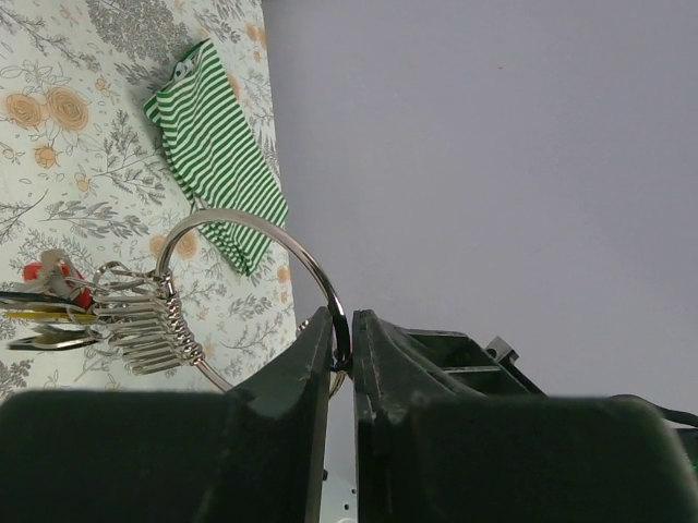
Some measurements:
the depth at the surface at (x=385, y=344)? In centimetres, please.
10.8 centimeters
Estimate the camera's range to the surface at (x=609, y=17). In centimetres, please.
59.6 centimeters
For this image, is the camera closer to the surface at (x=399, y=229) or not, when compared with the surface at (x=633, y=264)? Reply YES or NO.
NO
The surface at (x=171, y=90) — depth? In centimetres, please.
45.1 centimeters
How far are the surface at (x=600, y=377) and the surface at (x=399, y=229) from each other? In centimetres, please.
38.0 centimeters
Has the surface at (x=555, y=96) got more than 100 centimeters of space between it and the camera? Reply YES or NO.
NO
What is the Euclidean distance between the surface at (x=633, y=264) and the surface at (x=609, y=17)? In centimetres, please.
35.2 centimeters
